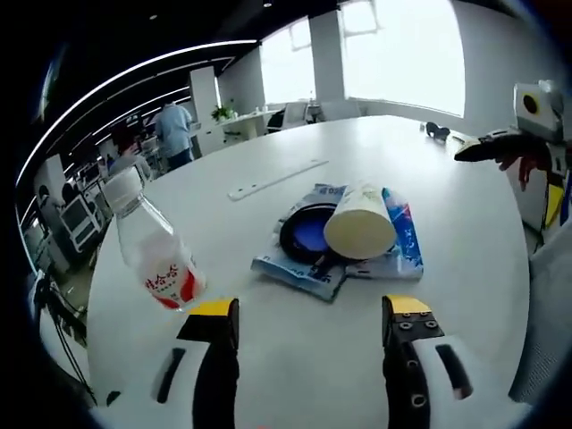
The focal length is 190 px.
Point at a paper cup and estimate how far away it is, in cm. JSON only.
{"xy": [358, 231], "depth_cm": 18.4}
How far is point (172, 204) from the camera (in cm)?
43.1
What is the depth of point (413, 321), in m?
0.075
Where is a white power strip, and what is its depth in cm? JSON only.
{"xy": [248, 189], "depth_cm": 42.5}
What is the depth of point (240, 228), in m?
0.313
